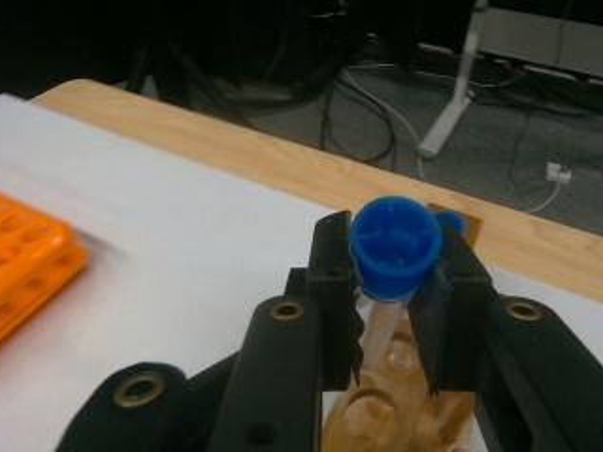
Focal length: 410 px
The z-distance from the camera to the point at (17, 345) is 0.30 m.
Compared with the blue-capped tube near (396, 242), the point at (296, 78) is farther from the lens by 1.50 m.
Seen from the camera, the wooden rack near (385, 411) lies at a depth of 0.17 m.
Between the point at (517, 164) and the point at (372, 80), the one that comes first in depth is the point at (517, 164).
